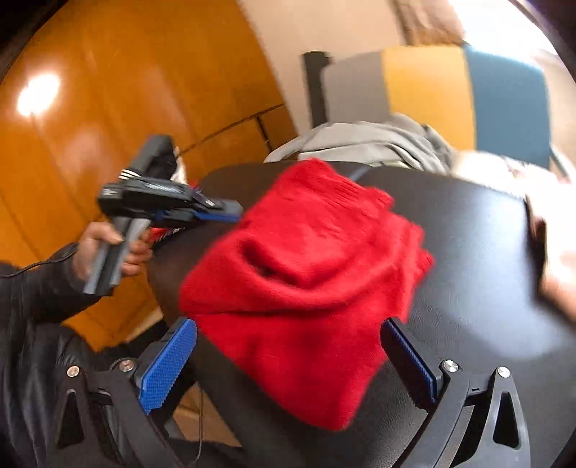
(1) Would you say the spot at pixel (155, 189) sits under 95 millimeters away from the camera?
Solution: no
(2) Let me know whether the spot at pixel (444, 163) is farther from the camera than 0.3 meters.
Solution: yes
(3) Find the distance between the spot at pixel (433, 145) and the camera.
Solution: Depth: 66.9 centimeters.
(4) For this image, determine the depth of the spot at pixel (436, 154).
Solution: It's 65.3 centimeters away.
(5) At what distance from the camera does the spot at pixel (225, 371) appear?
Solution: Estimated at 24.2 centimeters.
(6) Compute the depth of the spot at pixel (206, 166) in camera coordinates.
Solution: 119.4 centimeters or so.
